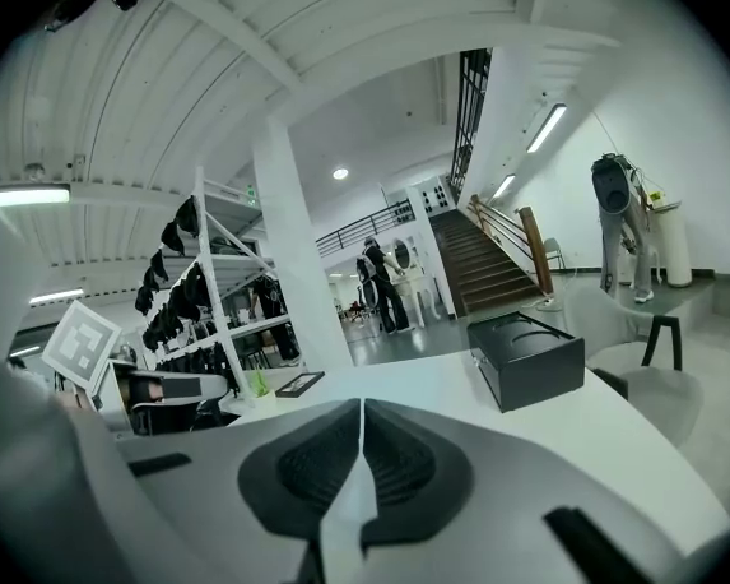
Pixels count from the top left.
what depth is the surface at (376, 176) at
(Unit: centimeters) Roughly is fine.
That's 701 cm.
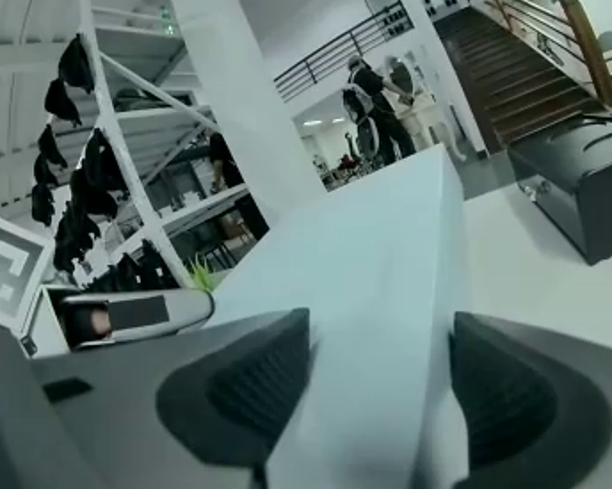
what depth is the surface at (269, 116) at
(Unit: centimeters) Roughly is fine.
That's 116 cm.
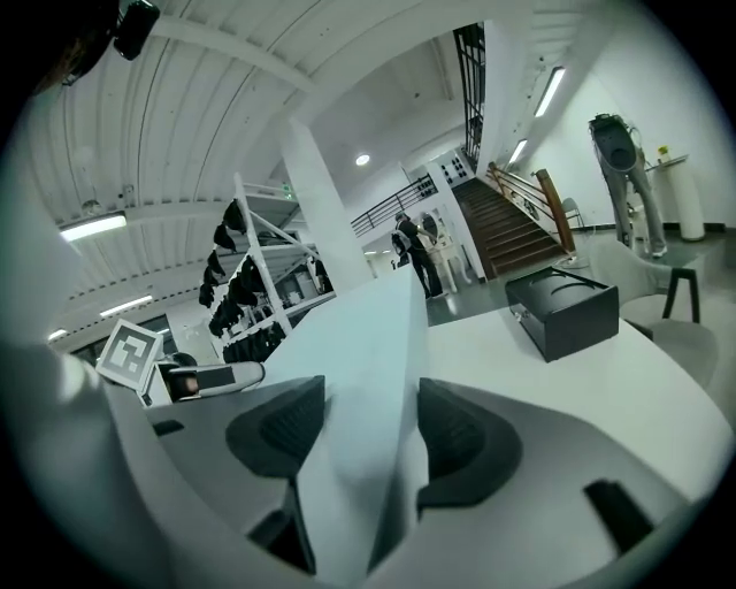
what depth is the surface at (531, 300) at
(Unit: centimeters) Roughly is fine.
That's 27 cm.
